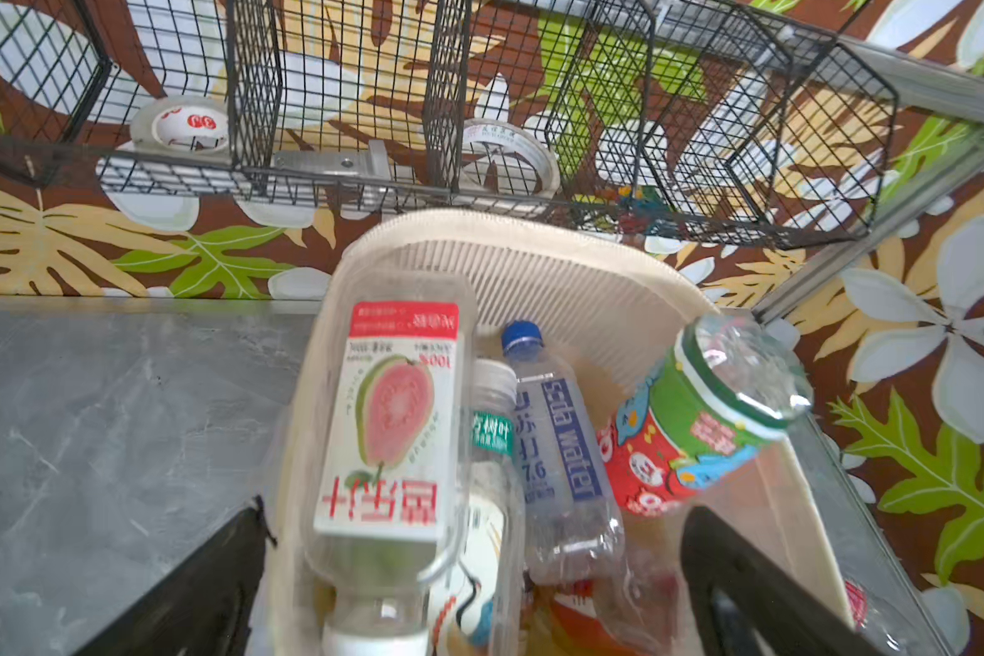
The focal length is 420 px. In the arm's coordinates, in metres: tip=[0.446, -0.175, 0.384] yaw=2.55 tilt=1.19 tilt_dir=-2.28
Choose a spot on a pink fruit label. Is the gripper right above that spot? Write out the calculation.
Pink fruit label: at (392, 426)
Spot straight below the gripper: (410, 588)
Gap right in the image ≈ -0.015 m
Gap up in the image ≈ 0.050 m
Image right, in the arm's axes = (cos(yaw), sin(yaw)) = (cos(2.55), sin(2.55)) = (-0.830, 0.558)
Image up, in the arm's axes = (-sin(yaw), cos(yaw)) = (-0.558, -0.830)
Move = gap right × image right + gap up × image up = -0.015 × (-0.830, 0.558) + 0.050 × (-0.558, -0.830) = (-0.015, -0.050) m
New position = tip + move = (0.446, -0.175) + (-0.015, -0.050) = (0.431, -0.225) m
Distance to move = √((-0.015)² + (-0.050)²) = 0.052 m
Lined up (within 0.02 m)? 0.052 ≥ 0.02, so no
